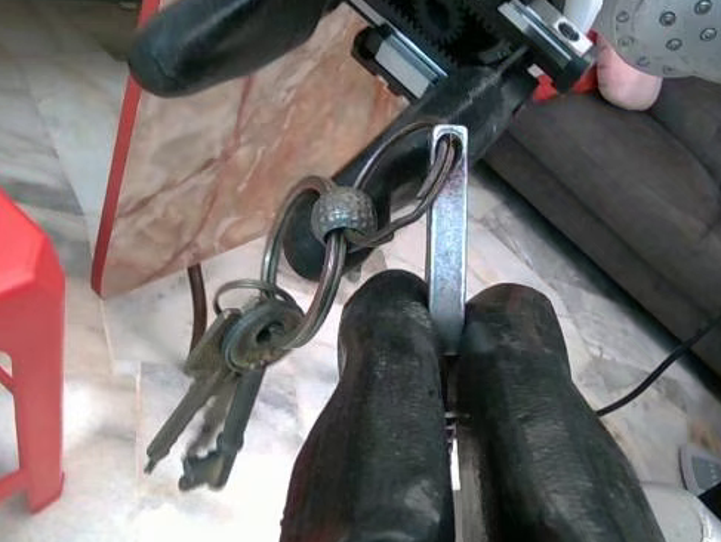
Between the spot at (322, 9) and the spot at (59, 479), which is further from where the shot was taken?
The spot at (59, 479) is further.
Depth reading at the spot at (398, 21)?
17.3 centimeters.
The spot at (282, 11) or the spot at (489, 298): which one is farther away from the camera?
The spot at (282, 11) is the farther one.
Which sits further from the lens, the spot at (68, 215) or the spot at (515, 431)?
Looks like the spot at (68, 215).
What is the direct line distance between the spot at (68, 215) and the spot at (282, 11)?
My estimate is 109.0 centimeters.
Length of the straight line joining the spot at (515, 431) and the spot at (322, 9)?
approx 13.4 centimeters
